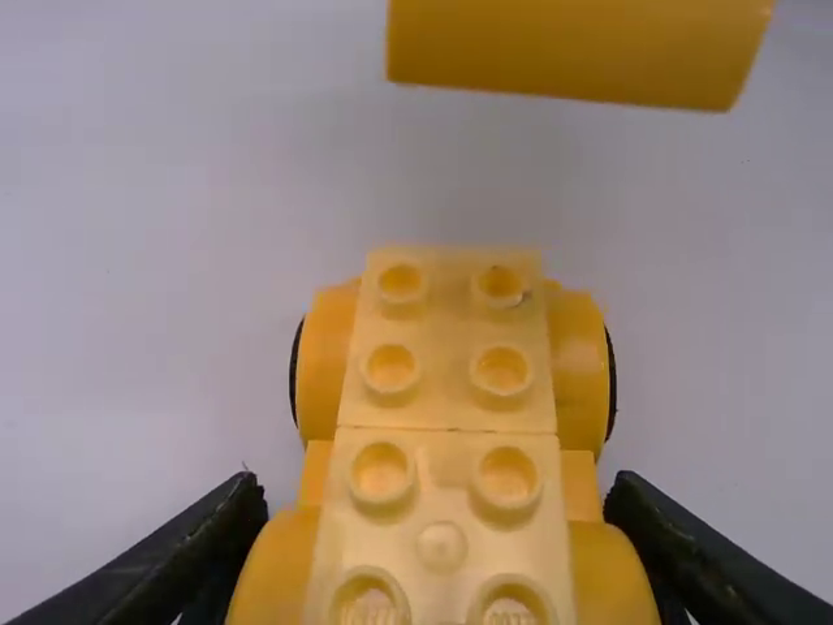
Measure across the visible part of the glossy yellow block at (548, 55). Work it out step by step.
Real size ≈ 3.1 cm
Edges: (388, 55), (754, 55)
Size in the image = 754 - 388 = 366 px
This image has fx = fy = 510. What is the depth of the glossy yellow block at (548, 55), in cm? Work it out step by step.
Depth = focal length * real size / size in the image = 510 * 3.1 / 366 = 4.3 cm
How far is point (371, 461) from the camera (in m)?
0.07
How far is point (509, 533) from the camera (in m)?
0.06
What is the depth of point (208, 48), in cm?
23.9
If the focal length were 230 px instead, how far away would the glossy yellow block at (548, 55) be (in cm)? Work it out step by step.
Depth = focal length * real size / size in the image = 230 * 3.1 / 366 = 1.9 cm
